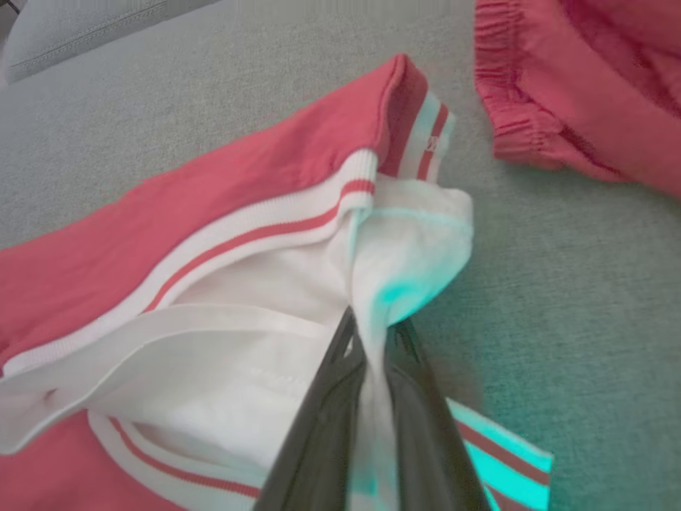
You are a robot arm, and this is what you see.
Say how much deeper point (26, 232) sits than point (643, 397).
A) 9.1 in
B) 4.2 in
C) 2.0 in
D) 0.9 in
B)
Along the viewing direction, how far away is point (670, 120)?
A) 6.8 in
B) 10.6 in
C) 2.8 in
D) 4.4 in
D)
how far away is point (579, 100) from the camera in this shot
A) 4.7 in
B) 2.5 in
A)
Point (626, 451) — depth?
A) 7.5 in
B) 3.8 in
C) 5.3 in
D) 10.5 in
B)
For this photo, is point (610, 63) or point (47, 81) closer to the camera?
A) point (47, 81)
B) point (610, 63)
B)
Now find how far point (626, 451) is from point (26, 232).
A) 22.0 in
B) 41.2 in
C) 11.7 in
C)
